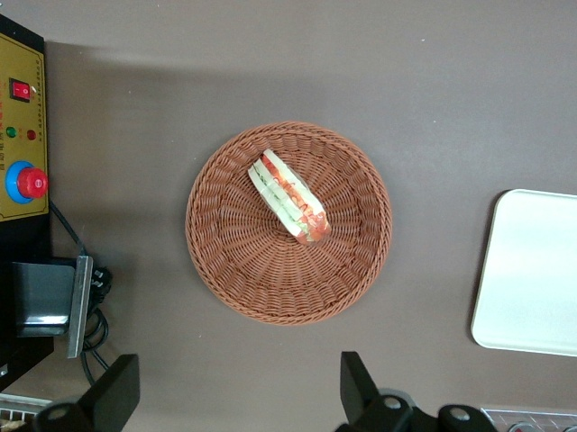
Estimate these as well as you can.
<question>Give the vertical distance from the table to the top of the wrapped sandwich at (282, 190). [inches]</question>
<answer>5.2</answer>
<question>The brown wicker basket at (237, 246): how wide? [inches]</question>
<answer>11.5</answer>
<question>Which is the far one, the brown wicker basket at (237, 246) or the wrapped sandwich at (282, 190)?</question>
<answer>brown wicker basket</answer>
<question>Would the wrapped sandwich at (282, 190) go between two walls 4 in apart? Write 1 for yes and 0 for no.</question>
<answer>1</answer>
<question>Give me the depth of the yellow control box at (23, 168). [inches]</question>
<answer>18.6</answer>
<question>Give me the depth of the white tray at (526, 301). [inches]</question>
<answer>22.6</answer>
